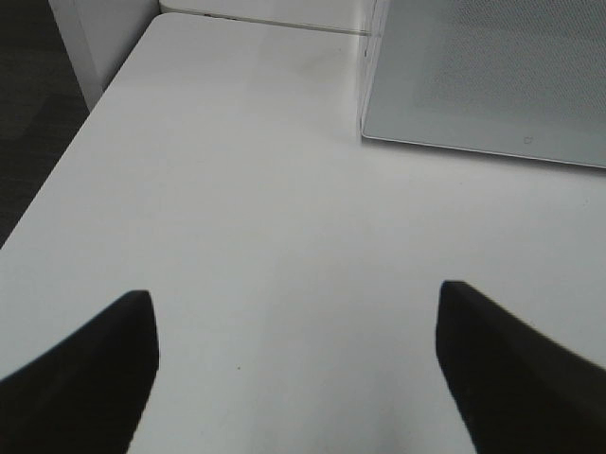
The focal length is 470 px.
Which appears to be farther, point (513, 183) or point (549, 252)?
point (513, 183)

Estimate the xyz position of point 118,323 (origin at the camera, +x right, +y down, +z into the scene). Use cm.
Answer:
(-3.8, 2.5, 9.9)

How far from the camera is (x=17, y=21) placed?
214.6 cm

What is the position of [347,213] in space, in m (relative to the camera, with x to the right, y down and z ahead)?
(0.046, 0.007, 0.469)

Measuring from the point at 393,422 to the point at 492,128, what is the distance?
1.030ft

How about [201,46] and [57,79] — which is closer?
[201,46]

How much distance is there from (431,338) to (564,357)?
0.315 m

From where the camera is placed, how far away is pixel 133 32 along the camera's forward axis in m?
0.668

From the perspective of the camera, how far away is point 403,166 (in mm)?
518

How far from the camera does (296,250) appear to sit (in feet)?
1.432

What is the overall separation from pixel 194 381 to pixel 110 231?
172 mm

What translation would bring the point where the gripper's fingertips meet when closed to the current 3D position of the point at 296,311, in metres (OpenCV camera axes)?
(-0.004, 0.057, 0.273)

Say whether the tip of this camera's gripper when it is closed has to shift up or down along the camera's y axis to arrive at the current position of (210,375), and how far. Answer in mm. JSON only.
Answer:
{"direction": "down", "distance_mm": 97}

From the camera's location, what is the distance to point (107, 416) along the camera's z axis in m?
0.093

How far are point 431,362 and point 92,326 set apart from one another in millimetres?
324

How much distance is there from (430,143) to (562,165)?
0.152 m

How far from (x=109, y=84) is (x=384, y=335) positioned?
481mm

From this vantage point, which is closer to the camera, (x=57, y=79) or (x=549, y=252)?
(x=549, y=252)

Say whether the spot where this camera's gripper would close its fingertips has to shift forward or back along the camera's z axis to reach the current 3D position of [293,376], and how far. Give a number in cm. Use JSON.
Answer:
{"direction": "forward", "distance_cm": 23.6}

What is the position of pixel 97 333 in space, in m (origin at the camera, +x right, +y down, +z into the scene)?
(-0.041, 0.025, 0.094)

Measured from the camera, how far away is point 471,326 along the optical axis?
102 mm

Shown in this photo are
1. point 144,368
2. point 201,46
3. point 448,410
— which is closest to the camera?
point 144,368

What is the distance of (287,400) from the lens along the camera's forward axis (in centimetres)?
34.6

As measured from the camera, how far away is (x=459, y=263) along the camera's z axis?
43.5 centimetres

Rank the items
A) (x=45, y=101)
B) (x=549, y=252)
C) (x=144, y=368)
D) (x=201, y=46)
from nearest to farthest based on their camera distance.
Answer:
1. (x=144, y=368)
2. (x=549, y=252)
3. (x=201, y=46)
4. (x=45, y=101)

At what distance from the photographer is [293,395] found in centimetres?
34.8

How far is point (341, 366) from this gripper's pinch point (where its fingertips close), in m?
0.262
